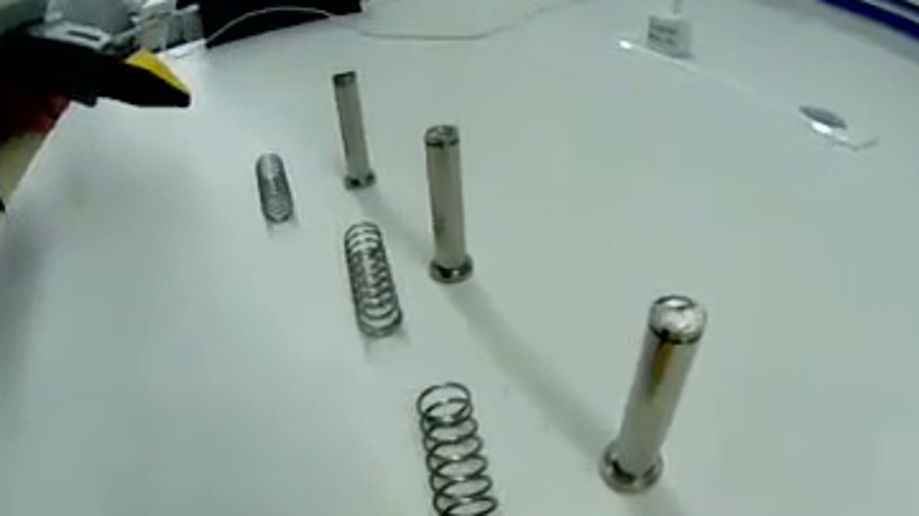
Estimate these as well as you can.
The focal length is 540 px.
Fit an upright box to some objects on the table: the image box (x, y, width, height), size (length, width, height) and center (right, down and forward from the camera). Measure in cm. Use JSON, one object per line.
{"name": "silver metal pin", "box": [600, 296, 107, 197], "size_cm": [1.5, 0.9, 5.8], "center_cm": [4.4, 3.5, 11.4]}

